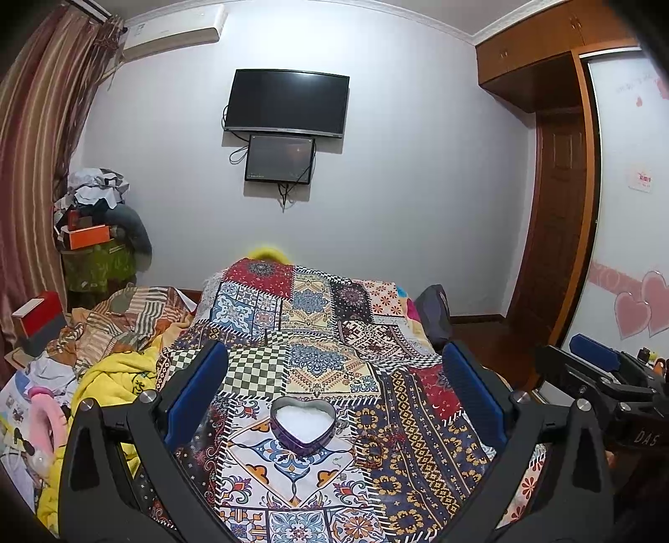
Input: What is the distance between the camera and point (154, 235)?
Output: It's 1438 mm away.
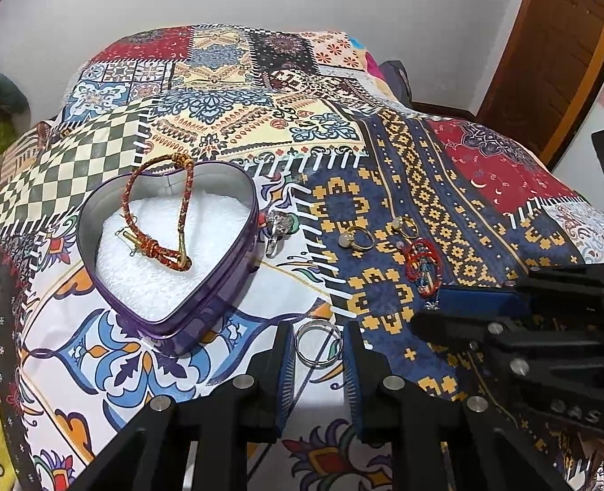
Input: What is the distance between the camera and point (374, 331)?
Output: It's 129 mm away.
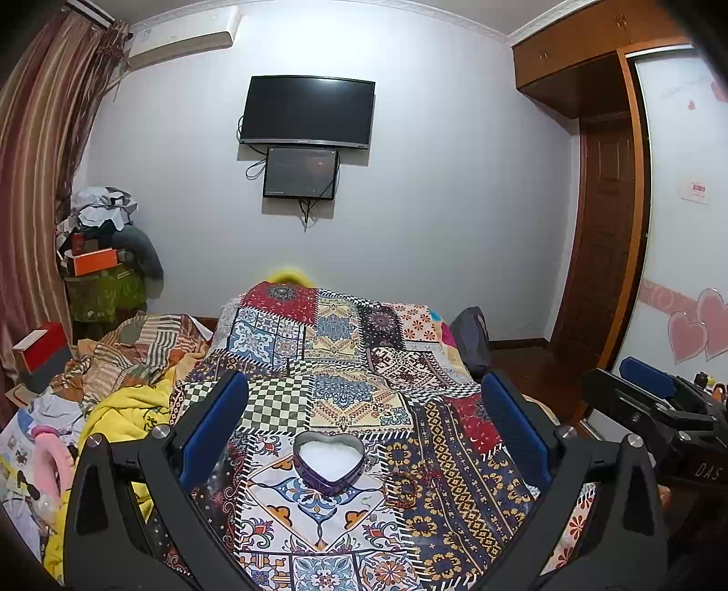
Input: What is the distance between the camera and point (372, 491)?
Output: It's 304 mm away.
